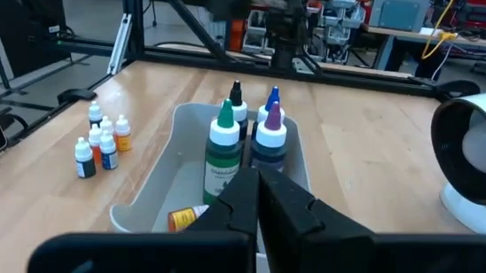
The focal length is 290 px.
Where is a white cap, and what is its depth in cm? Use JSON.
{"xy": [83, 152], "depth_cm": 31.5}
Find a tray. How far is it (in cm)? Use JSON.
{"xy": [170, 192], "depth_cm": 31.7}
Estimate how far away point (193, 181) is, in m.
0.339
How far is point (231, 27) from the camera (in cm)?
257.7
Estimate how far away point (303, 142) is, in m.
0.444
